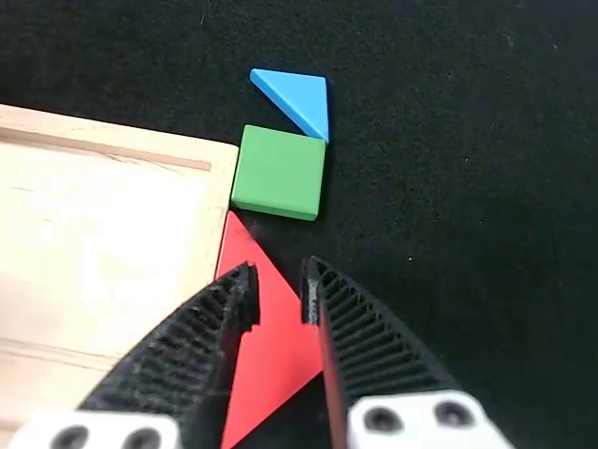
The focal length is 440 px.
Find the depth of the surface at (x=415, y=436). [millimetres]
75 millimetres

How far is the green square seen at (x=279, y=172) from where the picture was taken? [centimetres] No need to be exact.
18 centimetres

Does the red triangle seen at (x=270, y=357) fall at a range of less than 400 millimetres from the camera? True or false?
true

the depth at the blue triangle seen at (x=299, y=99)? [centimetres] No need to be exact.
19 centimetres

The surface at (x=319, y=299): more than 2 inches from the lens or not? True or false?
true

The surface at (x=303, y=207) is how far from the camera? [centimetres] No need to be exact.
17 centimetres

